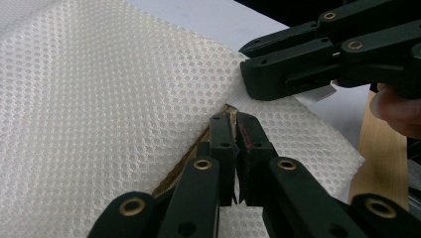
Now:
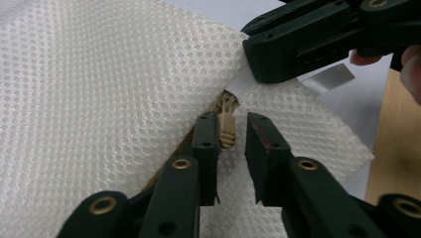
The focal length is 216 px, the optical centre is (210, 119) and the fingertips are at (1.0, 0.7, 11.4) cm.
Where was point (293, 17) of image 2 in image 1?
[285, 46]
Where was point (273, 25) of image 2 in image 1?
[267, 50]
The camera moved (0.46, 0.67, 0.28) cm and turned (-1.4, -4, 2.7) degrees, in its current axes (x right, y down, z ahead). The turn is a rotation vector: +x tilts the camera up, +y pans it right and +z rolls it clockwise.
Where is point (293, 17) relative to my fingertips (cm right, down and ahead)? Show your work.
In image 1: (285, 46)
Lens distortion: small
Corrected for the turn = (285, 46) rotated by (1.4, 4, -2.7) degrees = (299, 34)
Disparity in y = 34 - 17 = 17 px
Pixels from centre = 34 - 119 = -85 px
Depth = (focal length * move down - pixels from centre * move ahead) / disparity = (216 * 0.67 - (-85) * 0.28) / 17 = (144.72 - (-23.8)) / 17 = 168.52 / 17 = 9.9 cm
Right of the camera = (x - centre x) * depth / focal length = (293 - 210) * 9.9 / 216 = 3.8 cm
Down from the camera = (y - centre y) * depth / focal length = (17 - 119) * 9.9 / 216 = -4.7 cm
From the fingertips = (right, down, depth) - fingertips = (3.8, -4.7, 9.9) - (1.0, 0.7, 11.4) = (2.8, -5.4, -1.5) cm
Between the fingers? no
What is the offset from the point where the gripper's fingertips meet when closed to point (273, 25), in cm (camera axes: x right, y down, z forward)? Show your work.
In image 1: (267, 50)
Lens distortion: small
Corrected for the turn = (267, 50) rotated by (1.4, 4, -2.7) degrees = (280, 40)
Disparity in y = 40 - 25 = 15 px
Pixels from centre = 40 - 119 = -79 px
Depth = (focal length * move down - pixels from centre * move ahead) / disparity = (216 * 0.67 - (-79) * 0.28) / 15 = (144.72 - (-22.12)) / 15 = 166.84 / 15 = 11.1 cm
Right of the camera = (x - centre x) * depth / focal length = (273 - 210) * 11.1 / 216 = 3.2 cm
Down from the camera = (y - centre y) * depth / focal length = (25 - 119) * 11.1 / 216 = -4.8 cm
From the fingertips = (right, down, depth) - fingertips = (3.2, -4.8, 11.1) - (1.0, 0.7, 11.4) = (2.2, -5.5, -0.3) cm
Between the fingers? no
